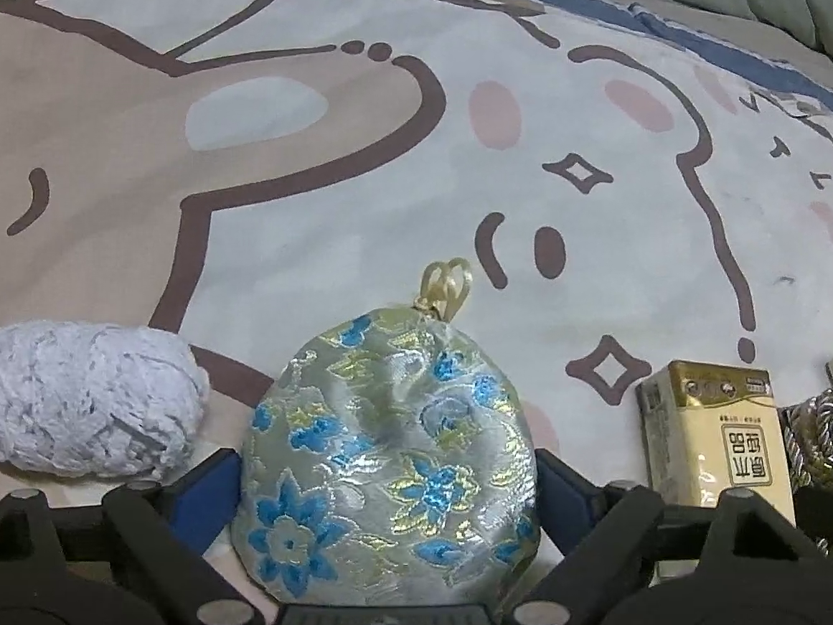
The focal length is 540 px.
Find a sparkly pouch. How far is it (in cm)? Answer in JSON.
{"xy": [390, 472], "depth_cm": 12.7}
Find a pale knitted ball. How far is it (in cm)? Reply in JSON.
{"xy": [52, 397], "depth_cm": 12.5}
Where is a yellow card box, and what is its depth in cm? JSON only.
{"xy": [713, 436], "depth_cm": 15.3}
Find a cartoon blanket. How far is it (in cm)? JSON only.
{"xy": [242, 161], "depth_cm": 21.4}
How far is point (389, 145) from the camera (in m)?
0.226
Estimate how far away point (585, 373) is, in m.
0.187
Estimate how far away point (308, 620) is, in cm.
6.0
